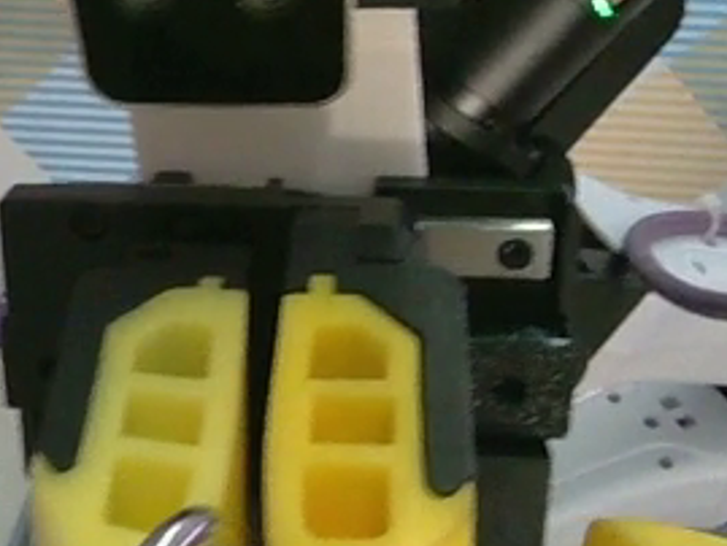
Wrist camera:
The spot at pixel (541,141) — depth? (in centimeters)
The z-distance from the camera to the spot at pixel (541,141) is 26.4 cm.
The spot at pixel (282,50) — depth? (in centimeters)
The z-distance from the camera to the spot at pixel (282,50) is 15.7 cm.
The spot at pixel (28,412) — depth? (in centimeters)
The z-distance from the camera to the spot at pixel (28,412) is 18.9 cm.
